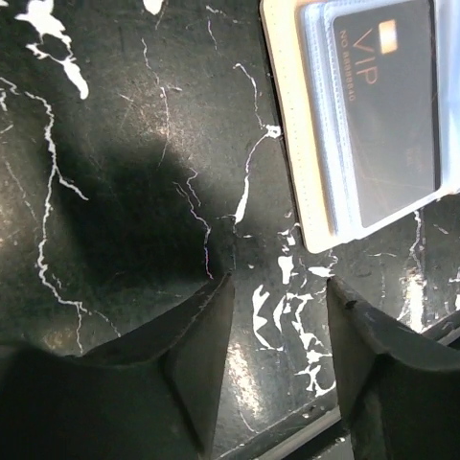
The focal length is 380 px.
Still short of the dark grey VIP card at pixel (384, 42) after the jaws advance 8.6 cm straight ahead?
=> nope
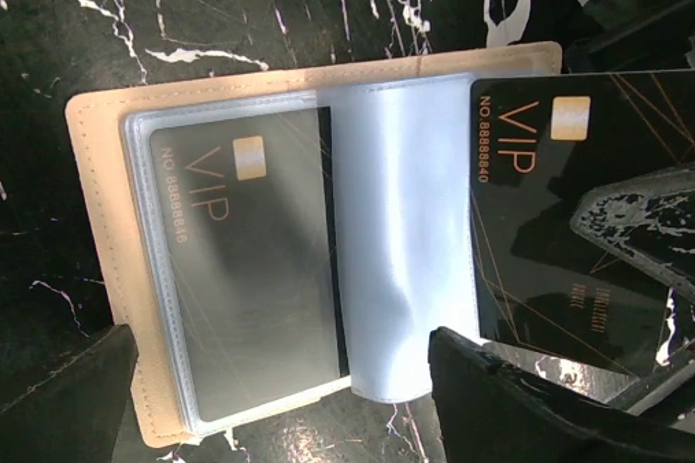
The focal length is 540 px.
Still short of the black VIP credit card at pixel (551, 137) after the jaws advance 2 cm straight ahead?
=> yep
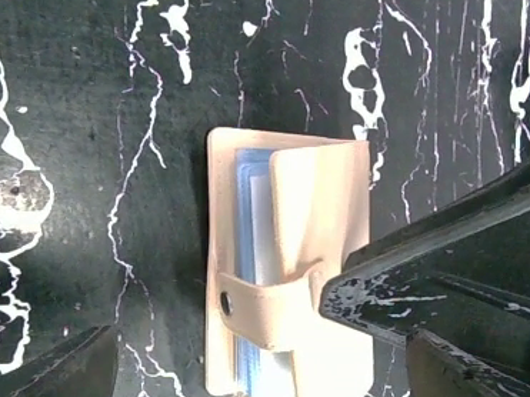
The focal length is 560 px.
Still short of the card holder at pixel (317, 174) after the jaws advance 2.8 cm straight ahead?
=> yep
